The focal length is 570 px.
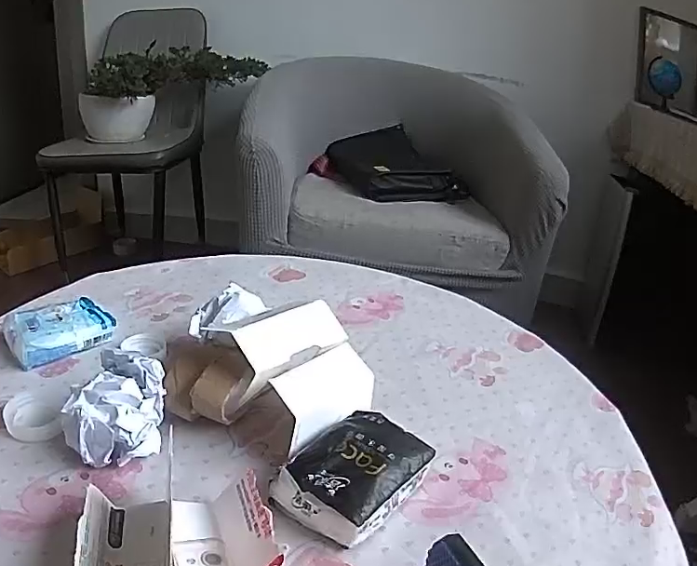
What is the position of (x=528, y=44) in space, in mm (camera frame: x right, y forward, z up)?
(566, 1543, 708)

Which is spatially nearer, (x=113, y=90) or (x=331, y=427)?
(x=331, y=427)

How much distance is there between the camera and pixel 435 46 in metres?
1.589

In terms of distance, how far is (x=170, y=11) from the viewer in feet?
5.271

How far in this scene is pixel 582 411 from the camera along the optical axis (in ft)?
1.202

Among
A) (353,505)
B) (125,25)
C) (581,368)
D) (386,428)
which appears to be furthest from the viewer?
(125,25)

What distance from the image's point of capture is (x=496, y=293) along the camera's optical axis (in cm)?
122.6

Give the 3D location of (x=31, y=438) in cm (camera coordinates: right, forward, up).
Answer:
(-17.5, 27.4, -8.5)

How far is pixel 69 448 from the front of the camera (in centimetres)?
27.4

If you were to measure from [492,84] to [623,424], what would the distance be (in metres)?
1.445

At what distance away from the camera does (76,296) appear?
1.424ft

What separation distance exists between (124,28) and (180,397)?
170.6 cm

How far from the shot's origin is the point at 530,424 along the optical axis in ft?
1.139

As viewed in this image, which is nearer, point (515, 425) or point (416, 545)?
point (416, 545)

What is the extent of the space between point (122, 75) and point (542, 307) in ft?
4.640

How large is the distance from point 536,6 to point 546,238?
0.795m

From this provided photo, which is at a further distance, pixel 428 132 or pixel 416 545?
pixel 428 132

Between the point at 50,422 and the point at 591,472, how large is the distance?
32.3cm

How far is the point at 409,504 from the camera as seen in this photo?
0.274 metres

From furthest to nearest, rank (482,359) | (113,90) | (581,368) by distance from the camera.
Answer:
(581,368) → (113,90) → (482,359)

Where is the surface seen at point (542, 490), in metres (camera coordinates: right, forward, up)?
(0.113, 0.292, -0.107)

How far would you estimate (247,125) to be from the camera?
111.5 centimetres

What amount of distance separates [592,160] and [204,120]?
3.984ft
